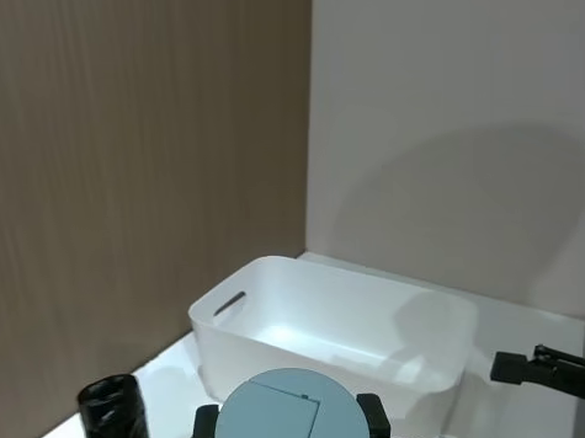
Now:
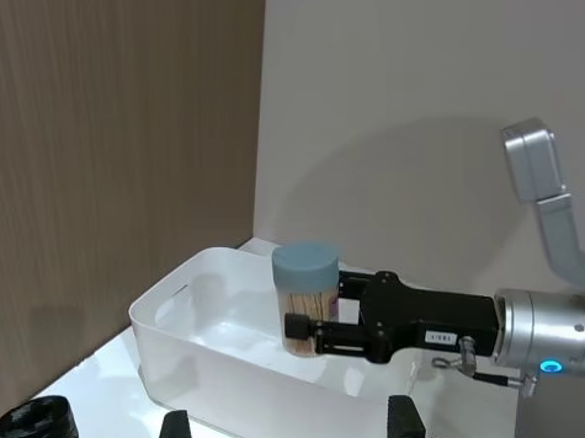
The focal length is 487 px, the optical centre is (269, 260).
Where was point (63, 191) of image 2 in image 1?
[133, 202]
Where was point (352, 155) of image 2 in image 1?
[403, 165]
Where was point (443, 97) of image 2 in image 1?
[492, 103]
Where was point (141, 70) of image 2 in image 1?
[200, 93]
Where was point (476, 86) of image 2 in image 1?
[525, 90]
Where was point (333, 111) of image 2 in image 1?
[383, 123]
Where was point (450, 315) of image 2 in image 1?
moved
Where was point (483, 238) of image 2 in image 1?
[541, 241]
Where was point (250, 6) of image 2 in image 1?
[300, 30]
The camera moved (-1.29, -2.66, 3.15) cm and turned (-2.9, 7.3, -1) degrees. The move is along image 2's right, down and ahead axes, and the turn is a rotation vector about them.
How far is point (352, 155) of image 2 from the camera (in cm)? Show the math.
Match in image 1: (403, 165)
Lens distortion: small
Without the rotation = (403, 165) rotated by (2.9, -7.3, 1) degrees = (341, 144)
Disparity in x = 341 - 352 = -11 px
Pixels from centre = 341 - 269 = 72 px
Depth = (focal length * move right - pixels from centre * move ahead) / disparity = (487 * (-1.29) - 72 * 3.15) / (-11) = (-628.23 - 226.8) / (-11) = -855.03 / (-11) = 77.7 cm
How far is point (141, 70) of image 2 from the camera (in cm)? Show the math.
Match in image 1: (200, 93)
Lens distortion: small
Without the rotation = (200, 93) rotated by (2.9, -7.3, 1) degrees = (136, 58)
Disparity in y = 58 - 70 = -12 px
Pixels from centre = 58 - 260 = -202 px
Depth = (focal length * move down - pixels from centre * move ahead) / disparity = (487 * (-2.66) - (-202) * 3.15) / (-12) = (-1295.42 - (-636.3)) / (-12) = -659.12 / (-12) = 54.9 cm
